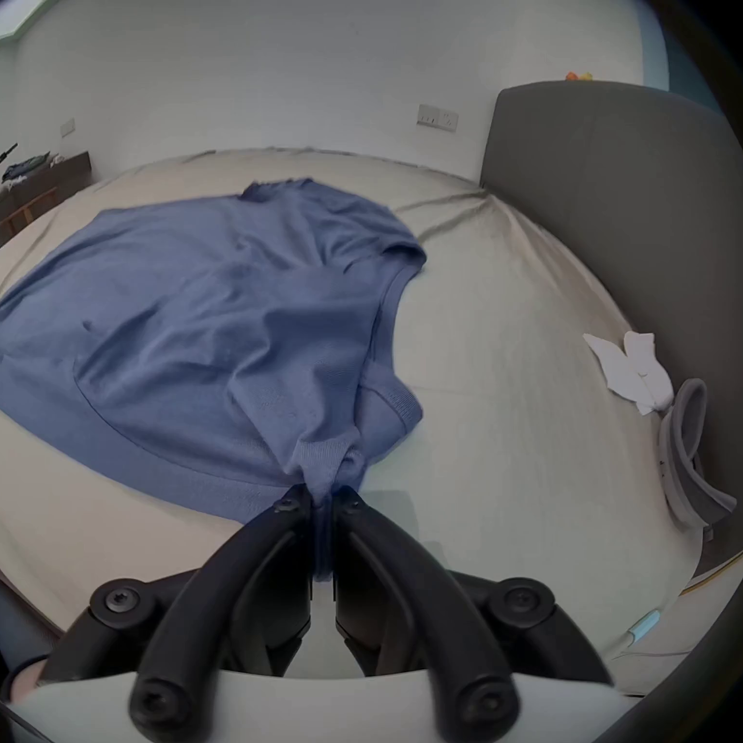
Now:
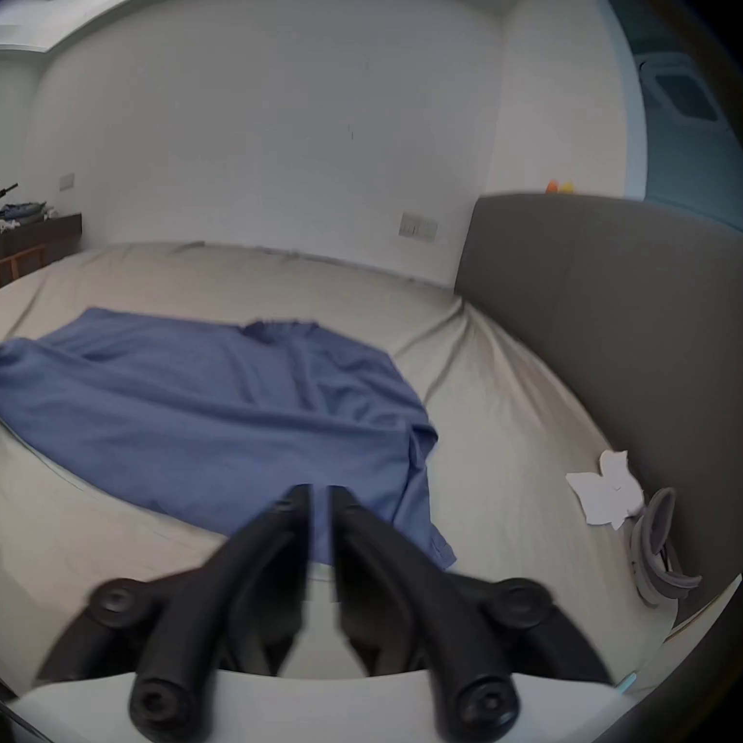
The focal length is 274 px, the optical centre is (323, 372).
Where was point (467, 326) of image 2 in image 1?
[485, 204]
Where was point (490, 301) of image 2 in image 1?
[514, 190]
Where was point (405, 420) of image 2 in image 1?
[390, 241]
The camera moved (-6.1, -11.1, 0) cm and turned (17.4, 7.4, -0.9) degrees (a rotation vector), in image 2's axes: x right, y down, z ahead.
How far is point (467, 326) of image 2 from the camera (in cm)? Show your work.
Same point in image 1: (485, 204)
Lens distortion: too large to triangulate
Estimated depth ≈ 72.0 cm
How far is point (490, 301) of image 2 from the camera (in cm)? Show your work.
Same point in image 1: (514, 190)
Lens distortion: too large to triangulate
Estimated depth ≈ 87.7 cm
